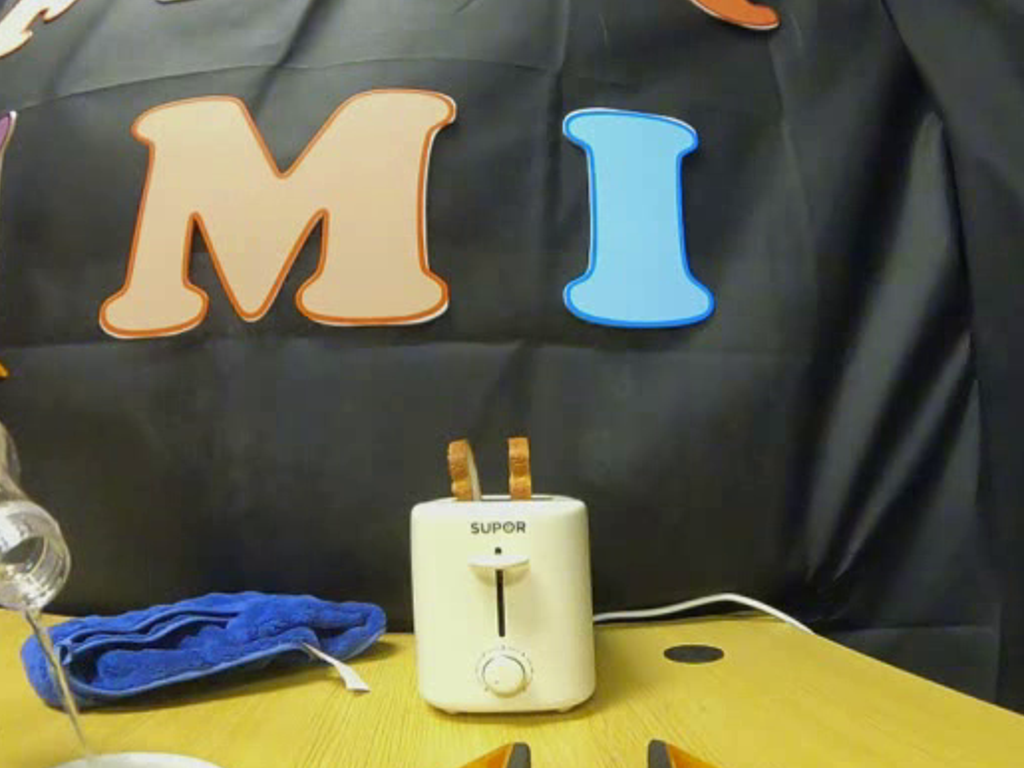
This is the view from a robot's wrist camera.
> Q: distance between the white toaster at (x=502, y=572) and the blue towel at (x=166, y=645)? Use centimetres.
About 32.1 centimetres.
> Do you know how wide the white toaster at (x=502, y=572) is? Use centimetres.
About 12.9 centimetres.
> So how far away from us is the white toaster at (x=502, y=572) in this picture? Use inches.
About 17.0 inches.
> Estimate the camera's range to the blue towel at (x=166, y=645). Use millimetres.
About 445 millimetres.
